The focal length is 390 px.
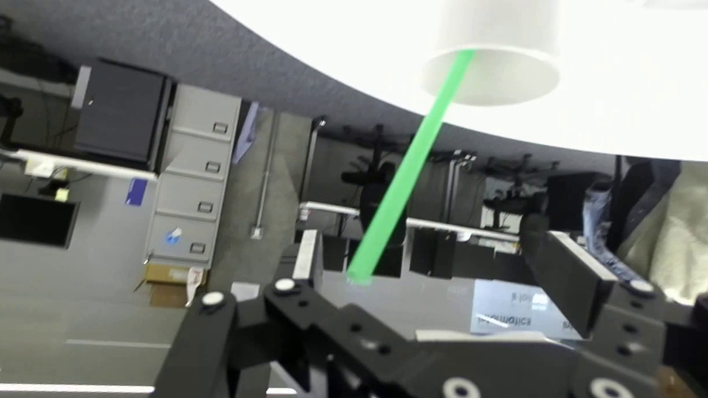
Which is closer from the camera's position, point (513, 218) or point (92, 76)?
point (92, 76)

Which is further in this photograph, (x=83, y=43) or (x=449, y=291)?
(x=449, y=291)

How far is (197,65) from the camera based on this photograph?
250.6 cm

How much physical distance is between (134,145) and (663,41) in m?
2.900

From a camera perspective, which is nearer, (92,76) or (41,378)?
(92,76)

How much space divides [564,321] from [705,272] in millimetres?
4108

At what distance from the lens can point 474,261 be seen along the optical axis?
4078 mm

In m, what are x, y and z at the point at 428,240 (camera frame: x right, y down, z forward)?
(0.697, 0.385, 3.698)

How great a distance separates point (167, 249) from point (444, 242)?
2.305 meters

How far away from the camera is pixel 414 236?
3891 mm

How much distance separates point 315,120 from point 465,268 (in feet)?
6.928

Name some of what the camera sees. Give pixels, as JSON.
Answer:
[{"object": "green straw", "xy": [411, 167]}]

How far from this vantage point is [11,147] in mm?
2356

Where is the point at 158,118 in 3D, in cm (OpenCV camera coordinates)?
(-136.1, -55.8, 271.9)

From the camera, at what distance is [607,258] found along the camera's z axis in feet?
4.417

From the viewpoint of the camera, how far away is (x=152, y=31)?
210.4 cm

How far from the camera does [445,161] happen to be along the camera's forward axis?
13.192ft

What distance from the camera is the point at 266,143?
3226 millimetres
